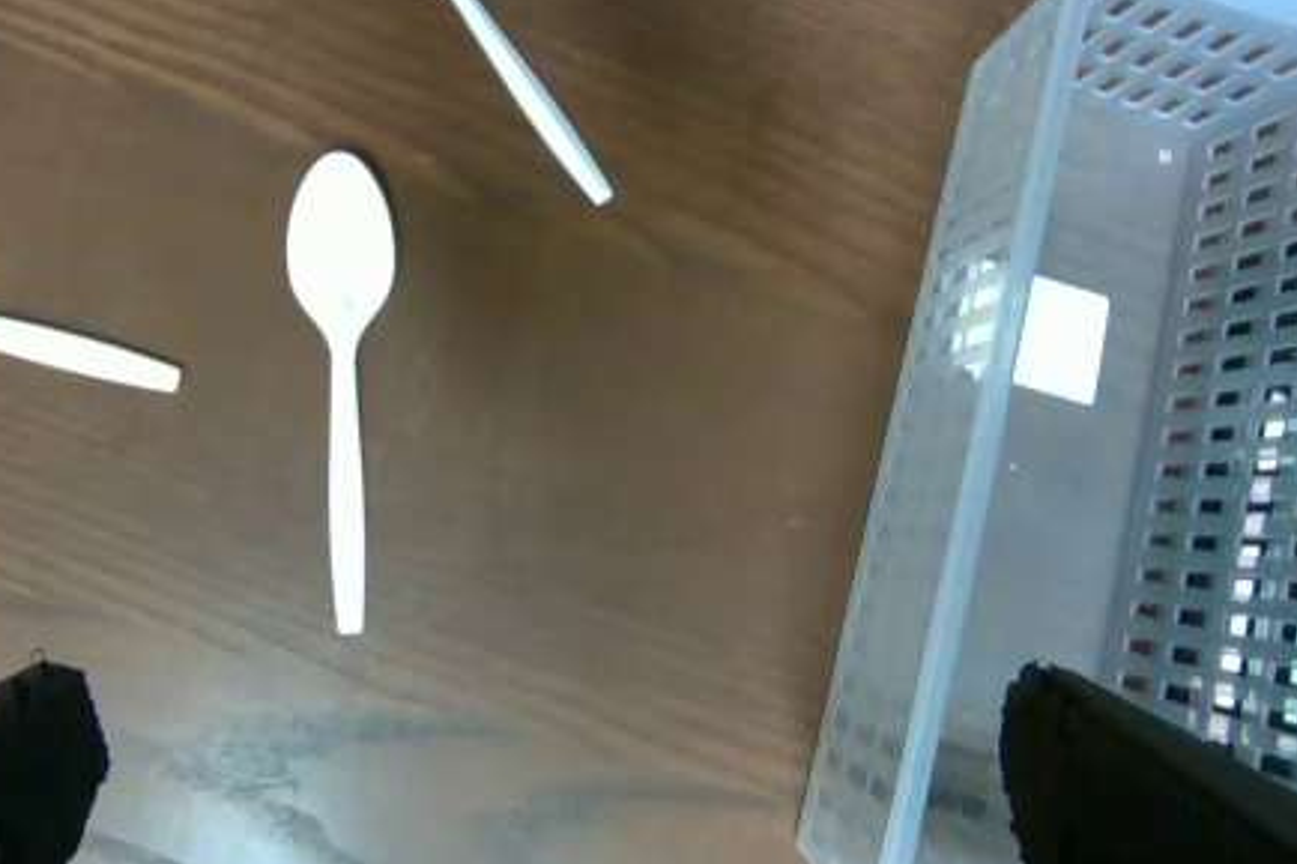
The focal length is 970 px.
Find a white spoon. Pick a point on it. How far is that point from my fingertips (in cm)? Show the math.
Where the fingertips would meet: pixel (530, 722), depth: about 9.5 cm
White spoon: pixel (342, 252), depth: about 35.0 cm
Forward = object depth - fingertip depth = 35.0 - 9.5 = 25.5 cm
Right of the fingertips: about -7.0 cm
Down from the fingertips: about -7.9 cm
Straight-line distance = sqrt(forward^2 + right^2 + down^2) = sqrt(25.5^2 + (-7.0)^2 + (-7.9)^2) = 27.6 cm
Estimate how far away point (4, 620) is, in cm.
32.5
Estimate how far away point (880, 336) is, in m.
0.38
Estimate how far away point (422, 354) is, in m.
0.35
